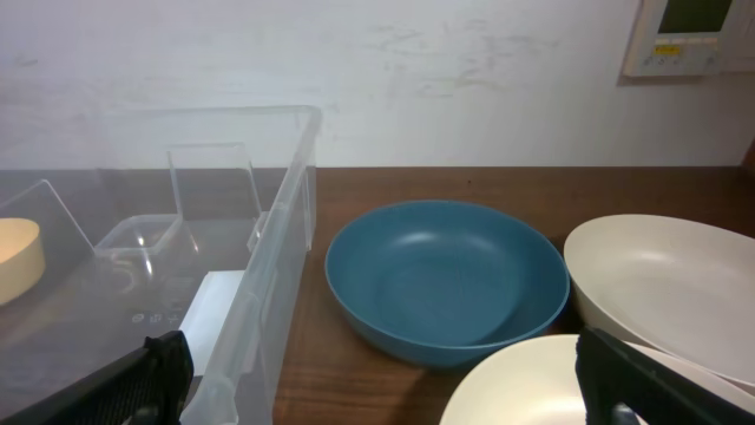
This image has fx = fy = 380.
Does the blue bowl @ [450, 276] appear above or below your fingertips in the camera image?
above
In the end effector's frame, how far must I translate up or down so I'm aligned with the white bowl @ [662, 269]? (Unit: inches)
down 5.4 inches
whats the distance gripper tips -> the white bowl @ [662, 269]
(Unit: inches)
about 15.9 inches
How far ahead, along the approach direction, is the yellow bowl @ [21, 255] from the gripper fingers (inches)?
about 9.1 inches
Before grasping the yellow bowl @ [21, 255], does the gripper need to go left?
yep
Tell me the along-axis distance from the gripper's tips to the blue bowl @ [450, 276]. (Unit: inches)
about 9.6 inches
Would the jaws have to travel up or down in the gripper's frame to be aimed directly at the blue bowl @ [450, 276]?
down
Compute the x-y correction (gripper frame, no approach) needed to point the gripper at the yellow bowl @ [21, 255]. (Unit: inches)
left 13.1 inches / down 4.5 inches
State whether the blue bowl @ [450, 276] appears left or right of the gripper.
right
